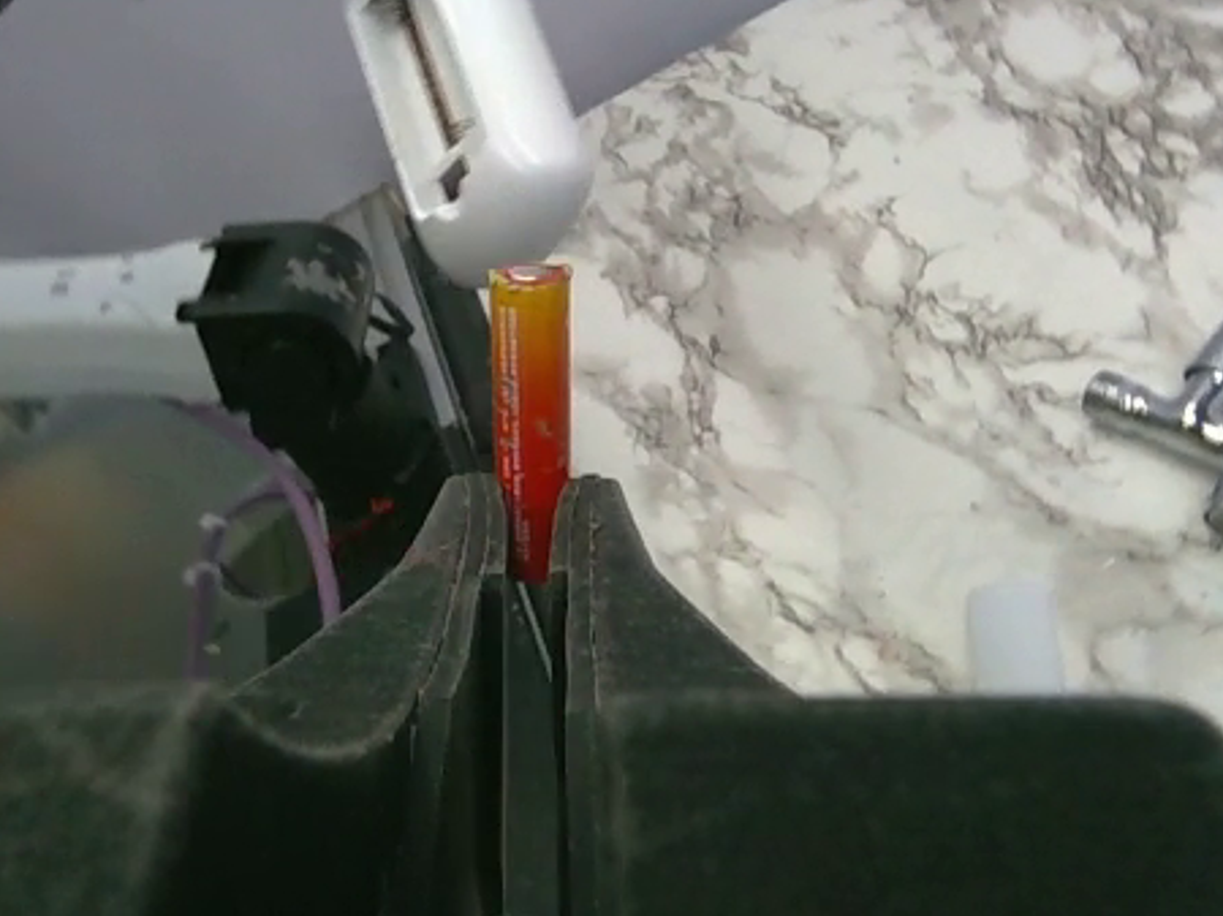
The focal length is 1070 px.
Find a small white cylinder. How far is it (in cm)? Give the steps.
Location: (1009, 612)
Opposite edges: (968, 644), (1059, 632)
Size in pixels = √((1059 - 968)² + (644 - 632)²) = 92 px
Physical size ≈ 3.0 cm
Distance from the camera = focal length · physical size / size in pixels = 1070 · 3.0 / 92 = 34.9 cm
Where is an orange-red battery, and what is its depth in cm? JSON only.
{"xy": [528, 294], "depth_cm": 13.1}
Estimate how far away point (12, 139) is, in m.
0.693
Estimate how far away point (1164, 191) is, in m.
0.481
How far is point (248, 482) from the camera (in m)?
0.608
